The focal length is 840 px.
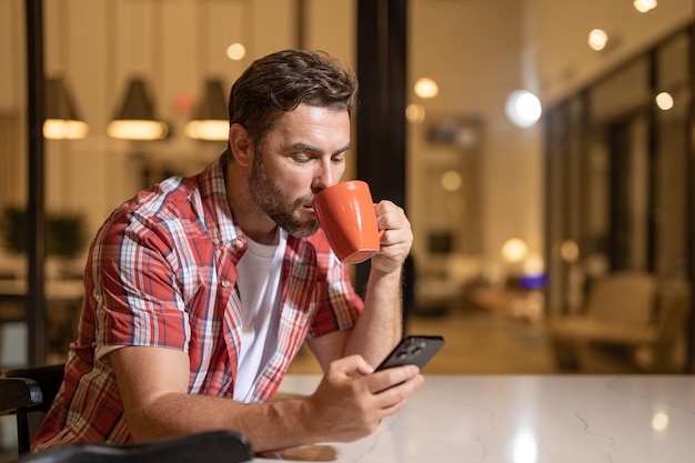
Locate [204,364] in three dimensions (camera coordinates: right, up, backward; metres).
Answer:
(-0.19, -0.18, -1.12)

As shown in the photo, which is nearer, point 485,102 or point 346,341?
point 346,341

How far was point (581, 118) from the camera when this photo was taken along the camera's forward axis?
13.8ft

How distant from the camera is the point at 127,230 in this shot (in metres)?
1.04

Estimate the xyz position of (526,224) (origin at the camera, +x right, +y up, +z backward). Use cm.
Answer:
(78, 3, -364)

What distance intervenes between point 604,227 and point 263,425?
3.72 meters

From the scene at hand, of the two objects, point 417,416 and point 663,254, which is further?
point 663,254

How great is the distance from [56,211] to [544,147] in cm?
228

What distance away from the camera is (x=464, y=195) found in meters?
3.66

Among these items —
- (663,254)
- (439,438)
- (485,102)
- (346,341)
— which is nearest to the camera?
(439,438)

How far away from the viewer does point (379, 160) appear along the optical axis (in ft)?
9.48

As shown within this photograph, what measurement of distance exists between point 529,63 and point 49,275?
2216mm

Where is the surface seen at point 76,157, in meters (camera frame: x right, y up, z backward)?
(-1.32, 0.36, -4.08)

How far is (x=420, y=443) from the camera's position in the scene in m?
1.02

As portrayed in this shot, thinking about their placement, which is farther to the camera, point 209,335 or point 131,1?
point 131,1

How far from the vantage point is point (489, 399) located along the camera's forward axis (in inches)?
50.7

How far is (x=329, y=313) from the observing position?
4.37 ft

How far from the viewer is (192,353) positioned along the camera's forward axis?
111 centimetres

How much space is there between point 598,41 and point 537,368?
145cm

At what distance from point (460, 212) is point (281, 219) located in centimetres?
249

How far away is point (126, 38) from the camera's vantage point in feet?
14.5

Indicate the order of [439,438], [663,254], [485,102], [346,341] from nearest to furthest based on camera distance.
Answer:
[439,438] → [346,341] → [485,102] → [663,254]

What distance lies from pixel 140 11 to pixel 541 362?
2831mm
